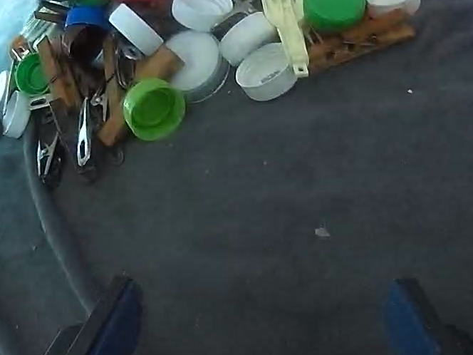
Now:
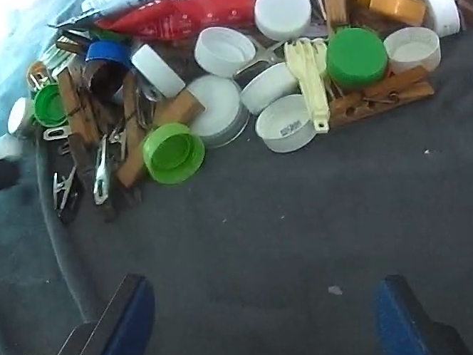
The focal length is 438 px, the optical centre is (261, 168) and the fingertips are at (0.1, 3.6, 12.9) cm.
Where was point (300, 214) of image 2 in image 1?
[283, 160]
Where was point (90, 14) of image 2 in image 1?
out of view
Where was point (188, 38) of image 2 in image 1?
out of view
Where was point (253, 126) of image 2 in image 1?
[233, 77]
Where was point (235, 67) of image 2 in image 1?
[213, 20]
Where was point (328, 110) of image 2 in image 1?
[306, 55]
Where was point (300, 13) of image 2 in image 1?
out of view
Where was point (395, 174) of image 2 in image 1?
[377, 114]
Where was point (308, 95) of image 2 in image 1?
[287, 42]
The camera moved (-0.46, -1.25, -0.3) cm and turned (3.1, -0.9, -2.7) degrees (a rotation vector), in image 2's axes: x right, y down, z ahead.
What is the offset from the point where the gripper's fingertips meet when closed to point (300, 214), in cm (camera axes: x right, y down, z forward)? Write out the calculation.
Match in image 1: (283, 160)
Lens distortion: small
Without the rotation = (283, 160) rotated by (-3.1, 0.9, 2.7) degrees = (290, 185)
Shift in y = 185 - 214 = -29 px
Pixels from centre = 185 - 168 = 17 px
Depth = (focal length · move down - pixels from centre · move ahead) / shift = (438 · (-1.25) - 17 · (-0.3)) / (-29) = (-547.5 - (-5.1)) / (-29) = -542.4 / (-29) = 18.7 cm
Right of the camera = (x - centre x) · depth / focal length = (300 - 261) · 18.7 / 438 = 1.7 cm
Down from the camera = (y - centre y) · depth / focal length = (214 - 168) · 18.7 / 438 = 2.0 cm
Offset = (right, down, depth) - fingertips = (1.7, 2.0, 18.7) - (0.1, 3.6, 12.9) = (1.6, -1.6, 5.8) cm
Is that point where the fingertips would close? no
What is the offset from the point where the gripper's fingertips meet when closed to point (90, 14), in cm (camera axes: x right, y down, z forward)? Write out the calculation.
Match in image 1: out of view, so can't triangulate
Estimated depth ≈ 25.0 cm
Right of the camera ≈ -10.9 cm
Down from the camera ≈ -9.7 cm
Offset = (right, down, depth) - fingertips = (-10.9, -9.7, 25.0) - (0.1, 3.6, 12.9) = (-11.0, -13.3, 12.1) cm
Is that point where the fingertips would close? no
